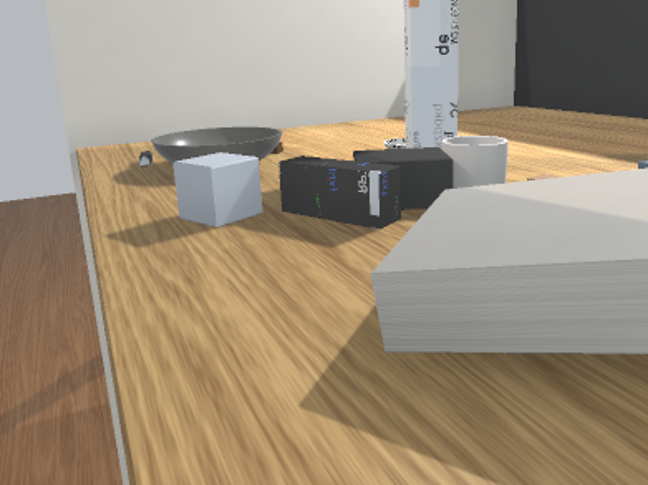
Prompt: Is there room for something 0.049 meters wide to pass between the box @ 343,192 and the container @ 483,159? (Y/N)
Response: Y

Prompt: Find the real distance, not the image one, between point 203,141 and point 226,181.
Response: 0.327 meters

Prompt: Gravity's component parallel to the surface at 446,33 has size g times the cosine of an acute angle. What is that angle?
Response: 0°

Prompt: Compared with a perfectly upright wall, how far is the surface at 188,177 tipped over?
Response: 0°

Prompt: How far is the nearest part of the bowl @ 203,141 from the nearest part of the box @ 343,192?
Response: 0.151 meters

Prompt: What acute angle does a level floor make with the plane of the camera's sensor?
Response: 71°

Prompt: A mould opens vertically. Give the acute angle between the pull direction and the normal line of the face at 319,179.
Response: 90°

